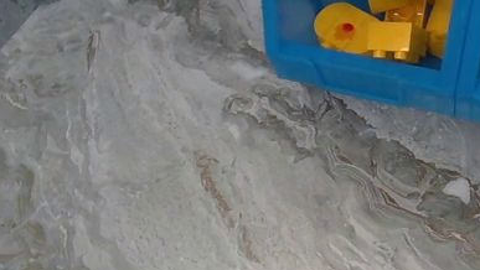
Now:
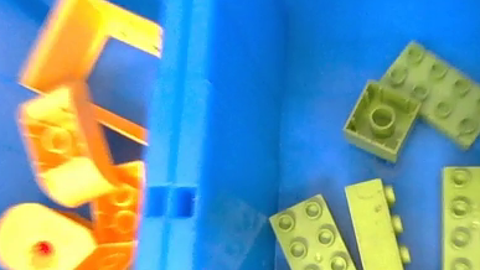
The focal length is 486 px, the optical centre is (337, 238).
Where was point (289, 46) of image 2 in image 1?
out of view
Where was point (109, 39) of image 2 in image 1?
out of view
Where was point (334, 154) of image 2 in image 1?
out of view
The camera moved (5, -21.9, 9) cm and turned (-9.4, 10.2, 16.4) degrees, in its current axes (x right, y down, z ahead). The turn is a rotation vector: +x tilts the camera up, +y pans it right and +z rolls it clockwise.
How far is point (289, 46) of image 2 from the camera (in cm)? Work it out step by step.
Same point in image 1: out of view, so can't triangulate
Depth ≈ 29.2 cm
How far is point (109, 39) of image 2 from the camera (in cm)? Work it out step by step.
Same point in image 1: out of view, so can't triangulate
Depth ≈ 30.5 cm
